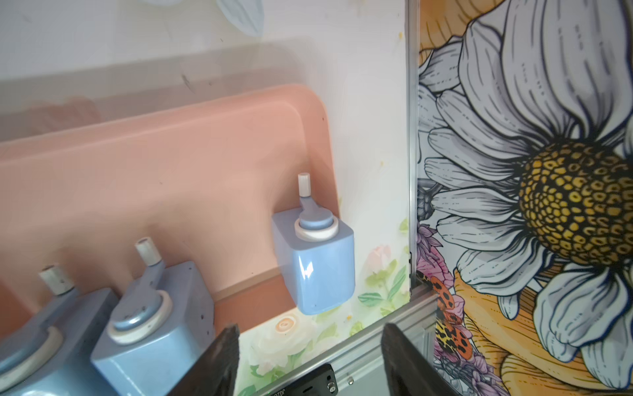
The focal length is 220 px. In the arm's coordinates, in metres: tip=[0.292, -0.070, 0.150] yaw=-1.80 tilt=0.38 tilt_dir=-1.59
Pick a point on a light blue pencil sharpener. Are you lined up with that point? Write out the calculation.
Light blue pencil sharpener: pixel (313, 237)
Spot straight below the gripper: (260, 206)
Offset right in the image ≈ 0.029 m
Offset up in the image ≈ 0.000 m
Image right, in the arm's axes = (cos(yaw), sin(yaw)) = (cos(-1.80), sin(-1.80)) = (-0.227, -0.974)
Image up, in the arm's axes = (-sin(yaw), cos(yaw)) = (0.974, -0.227)
Move = offset right × image right + offset up × image up = 0.029 × (-0.227, -0.974) + 0.000 × (0.974, -0.227) = (-0.007, -0.028) m
Goal = tip + move = (0.292, -0.070) + (-0.007, -0.028) = (0.285, -0.098) m
Length of the move = √((-0.007)² + (-0.028)²) = 0.029 m
Lined up (within 0.02 m)? 0.029 ≥ 0.02, so no
